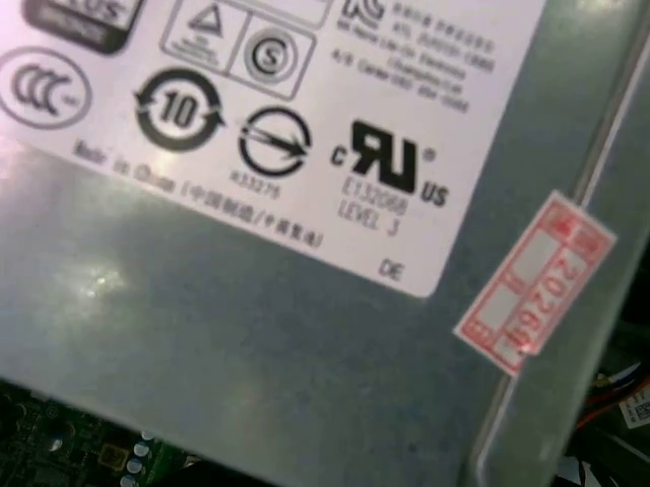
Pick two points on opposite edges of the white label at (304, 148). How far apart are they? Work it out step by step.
True span ≈ 3.7 cm
Edge pixels: (40, 148), (489, 148)
Span in pixels = 489 - 40 = 449 px
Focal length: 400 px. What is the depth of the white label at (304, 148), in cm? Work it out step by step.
Depth = focal length * true span / span in pixels = 400 * 3.7 / 449 = 3.3 cm
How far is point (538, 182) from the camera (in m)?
0.03
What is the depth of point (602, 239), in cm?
3.5
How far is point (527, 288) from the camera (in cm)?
3.4
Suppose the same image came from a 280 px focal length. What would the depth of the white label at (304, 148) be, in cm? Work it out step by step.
Depth = focal length * true span / span in pixels = 280 * 3.7 / 449 = 2.3 cm
